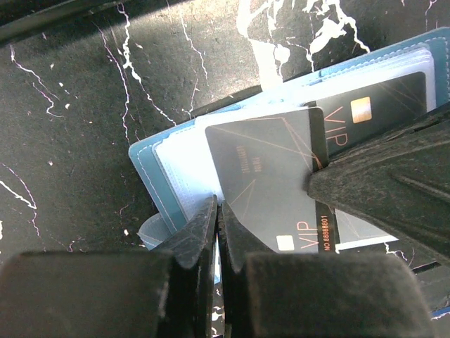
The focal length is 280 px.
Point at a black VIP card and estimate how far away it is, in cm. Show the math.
Position in the image: (360, 114)
Opposite edges: (325, 128), (425, 99)
Size in pixels = sqrt((425 - 325)**2 + (128 - 99)**2) = 104 px
Real size ~ 4.7 cm
Depth = focal length * real size / size in pixels = 280 * 4.7 / 104 = 12.7 cm
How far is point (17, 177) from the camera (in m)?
0.129
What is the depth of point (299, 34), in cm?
12.8
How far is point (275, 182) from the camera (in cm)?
14.0
